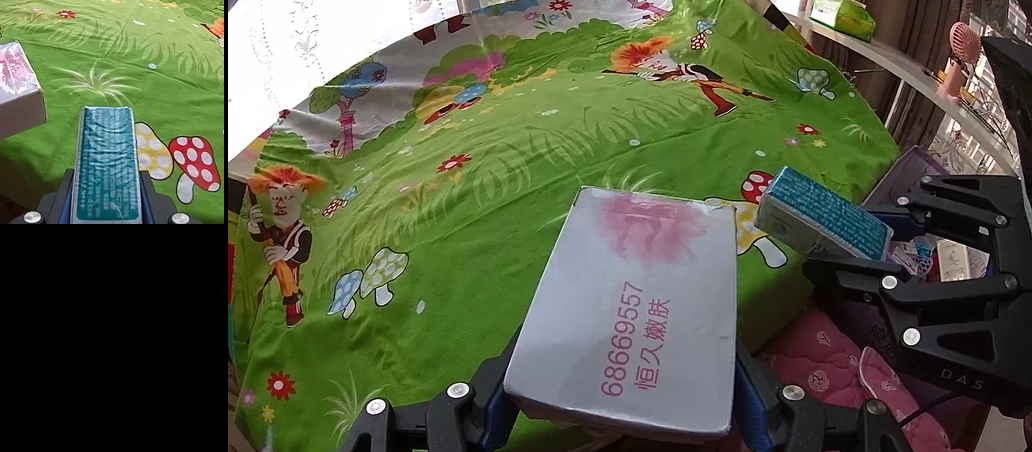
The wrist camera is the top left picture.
Q1. How far into the scene is the narrow teal box located at (x=107, y=164), counting from the camera?
(1) 0.9 inches
(2) 1.9 inches
(3) 4.0 inches
(4) 0.4 inches
A1. 3

Q2. How far into the scene is the spot at (x=79, y=193), counting from the camera?
(1) 0.4 inches
(2) 3.6 inches
(3) 0.8 inches
(4) 1.7 inches
A2. 2

Q3. How far into the scene is the spot at (x=168, y=206), counting from the camera?
(1) 1.6 inches
(2) 3.3 inches
A3. 2

Q4. How far into the scene is the spot at (x=67, y=106), counting from the camera?
(1) 4.6 inches
(2) 8.6 inches
(3) 1.3 inches
(4) 2.5 inches
A4. 2

Q5. How far into the scene is the spot at (x=28, y=110), counting from the camera?
(1) 5.2 inches
(2) 8.1 inches
A5. 1

Q6. How far into the scene is the spot at (x=34, y=220), counting from the camera?
(1) 1.7 inches
(2) 2.9 inches
(3) 1.0 inches
A6. 2

